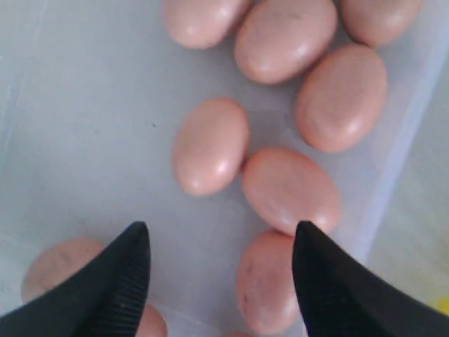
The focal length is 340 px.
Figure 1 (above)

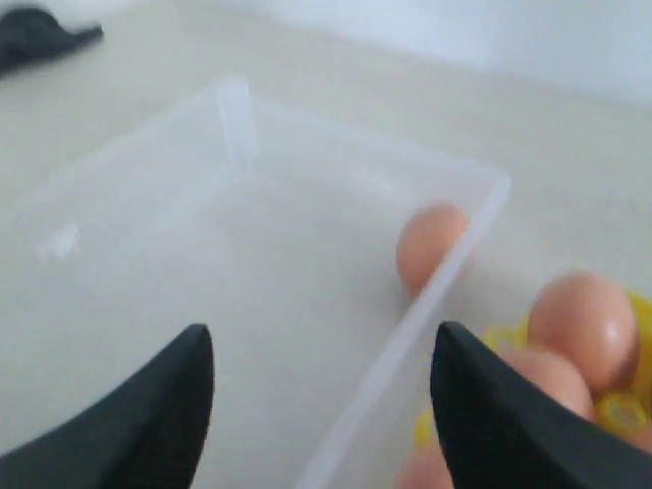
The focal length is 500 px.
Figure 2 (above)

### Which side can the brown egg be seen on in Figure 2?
Right

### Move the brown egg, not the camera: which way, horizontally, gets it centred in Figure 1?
Left

